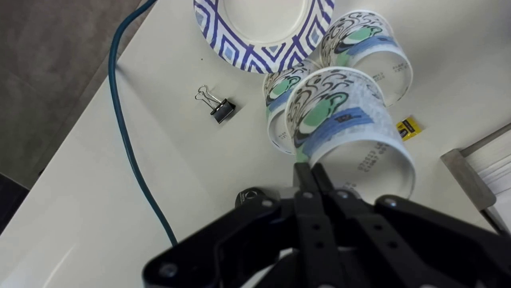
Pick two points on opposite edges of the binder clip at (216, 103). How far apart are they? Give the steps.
True size ~ 5.7 cm
Edges: (200, 86), (228, 115)
Apparent size = sqrt((228 - 200)**2 + (115 - 86)**2) = 40 px
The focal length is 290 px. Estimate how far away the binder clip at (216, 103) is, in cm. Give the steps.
Depth = focal length * true size / apparent size = 290 * 5.7 / 40 = 41.3 cm
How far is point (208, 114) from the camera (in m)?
0.436
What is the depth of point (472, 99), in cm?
38.6
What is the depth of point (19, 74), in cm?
138.3
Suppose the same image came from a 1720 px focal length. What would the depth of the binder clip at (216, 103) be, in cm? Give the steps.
Depth = focal length * true size / apparent size = 1720 * 5.7 / 40 = 245.1 cm
